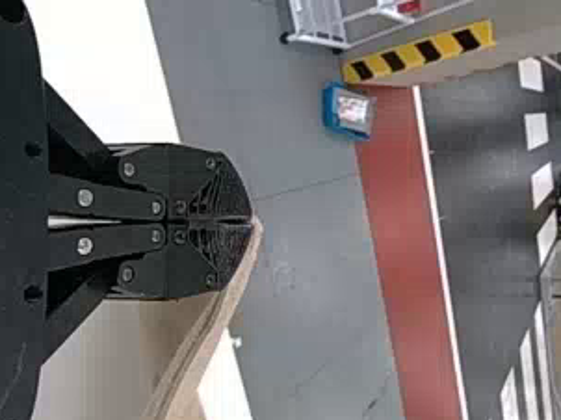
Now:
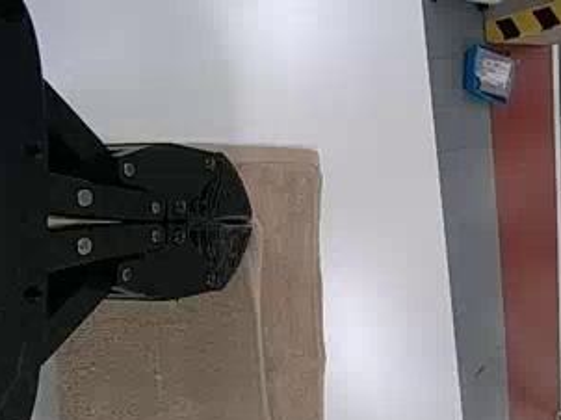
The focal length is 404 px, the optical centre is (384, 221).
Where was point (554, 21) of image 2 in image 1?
[401, 64]
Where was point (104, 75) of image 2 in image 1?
out of view
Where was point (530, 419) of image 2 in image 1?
out of view
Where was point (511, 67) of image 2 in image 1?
[368, 105]
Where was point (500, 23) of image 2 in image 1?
[355, 65]
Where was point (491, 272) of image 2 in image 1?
[372, 302]
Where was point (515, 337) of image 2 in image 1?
[406, 365]
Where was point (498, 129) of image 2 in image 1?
[365, 163]
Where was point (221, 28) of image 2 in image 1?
out of view
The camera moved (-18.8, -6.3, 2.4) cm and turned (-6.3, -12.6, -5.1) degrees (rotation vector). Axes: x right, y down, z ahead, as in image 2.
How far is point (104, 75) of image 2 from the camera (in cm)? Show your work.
In image 1: out of view, so can't triangulate
Estimated depth ≈ 25.3 cm
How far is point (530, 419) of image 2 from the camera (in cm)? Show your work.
In image 1: out of view, so can't triangulate
Estimated depth ≈ 279.9 cm
